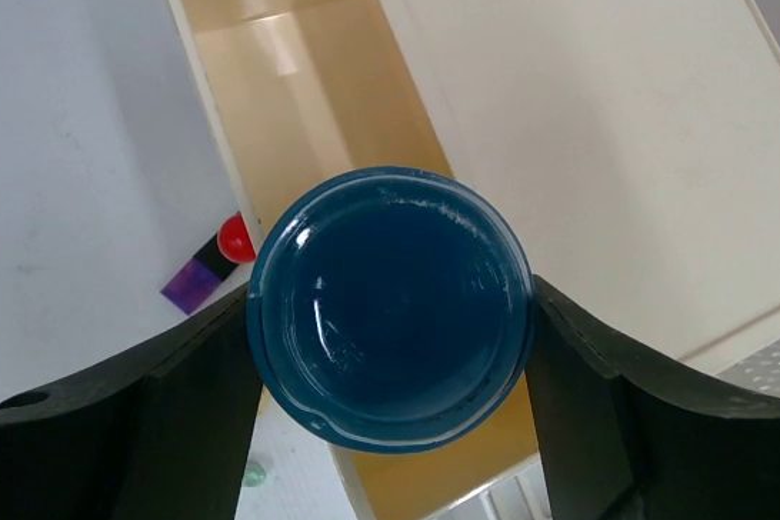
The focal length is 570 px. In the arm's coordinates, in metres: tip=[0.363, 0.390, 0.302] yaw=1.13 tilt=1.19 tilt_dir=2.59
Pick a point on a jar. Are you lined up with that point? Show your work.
Jar: pixel (389, 306)
Spot straight below the gripper: (395, 289)
Gap right in the picture ≈ -0.006 m
Gap up in the picture ≈ -0.007 m
Picture right, in the arm's axes = (cos(yaw), sin(yaw)) = (cos(1.13), sin(1.13)) = (0.427, 0.904)
Picture up, in the arm's axes = (-sin(yaw), cos(yaw)) = (-0.904, 0.427)
Move = gap right × picture right + gap up × picture up = -0.006 × (0.427, 0.904) + (-0.007) × (-0.904, 0.427) = (0.004, -0.008) m
Target = tip + move = (0.363, 0.390) + (0.004, -0.008) = (0.367, 0.382) m
Length of the move = √(0.004² + (-0.008)²) = 0.009 m
Lined up (within 0.02 m)? 0.009 < 0.02, so yes
